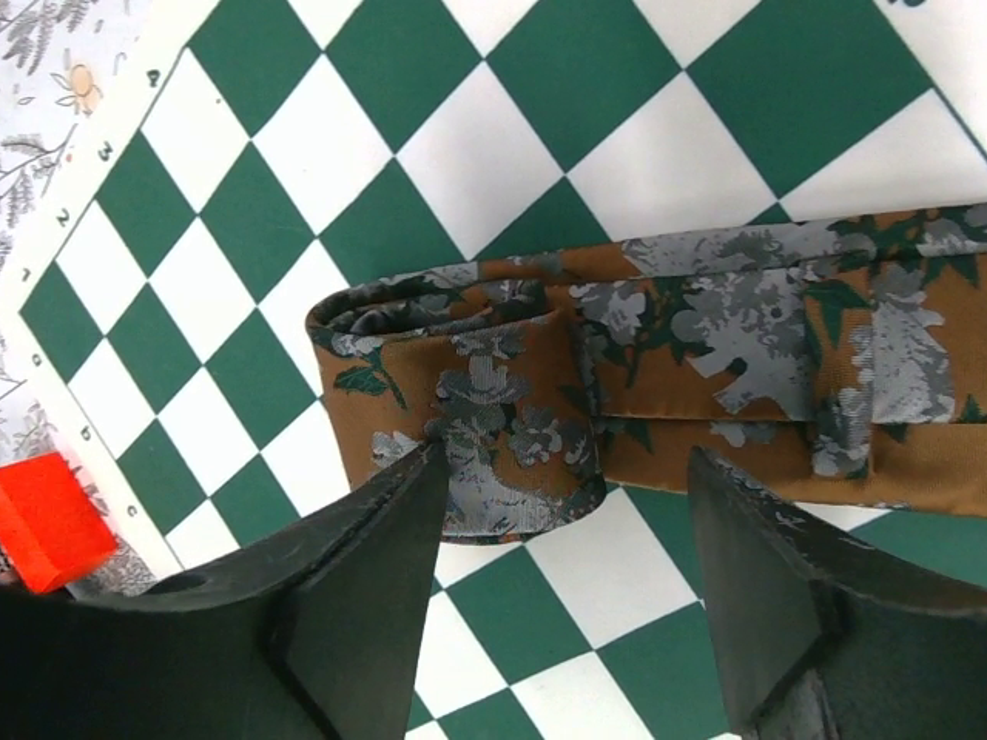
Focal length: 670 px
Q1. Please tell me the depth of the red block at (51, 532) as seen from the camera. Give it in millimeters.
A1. 265 mm

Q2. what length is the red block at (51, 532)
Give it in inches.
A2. 2.1 in

